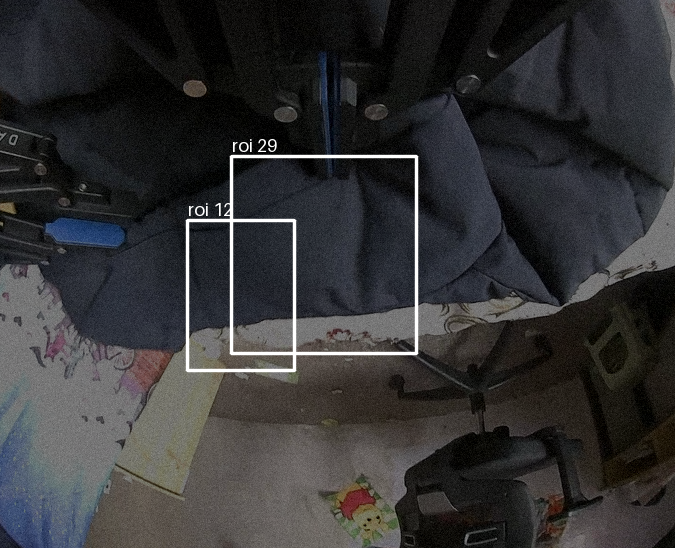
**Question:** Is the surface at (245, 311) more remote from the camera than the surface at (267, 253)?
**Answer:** yes

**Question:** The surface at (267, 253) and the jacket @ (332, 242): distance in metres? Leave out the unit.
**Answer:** 0.030

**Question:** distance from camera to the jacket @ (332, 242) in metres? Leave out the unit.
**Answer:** 0.127

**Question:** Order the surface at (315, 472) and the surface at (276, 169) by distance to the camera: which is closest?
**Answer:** surface at (276, 169)

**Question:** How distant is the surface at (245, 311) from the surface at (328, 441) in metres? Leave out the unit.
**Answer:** 1.705

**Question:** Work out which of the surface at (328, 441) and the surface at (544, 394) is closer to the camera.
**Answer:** surface at (544, 394)

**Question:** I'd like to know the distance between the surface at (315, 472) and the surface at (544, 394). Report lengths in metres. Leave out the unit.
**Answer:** 1.347

